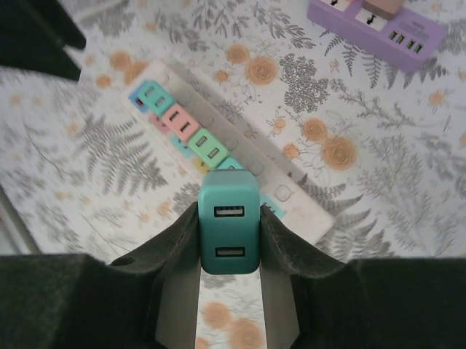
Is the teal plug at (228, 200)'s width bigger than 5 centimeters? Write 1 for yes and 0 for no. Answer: 0
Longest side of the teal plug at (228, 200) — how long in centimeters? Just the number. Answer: 4.7
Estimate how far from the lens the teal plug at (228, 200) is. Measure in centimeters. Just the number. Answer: 12.0
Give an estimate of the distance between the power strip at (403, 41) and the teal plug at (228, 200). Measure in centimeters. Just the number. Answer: 32.6
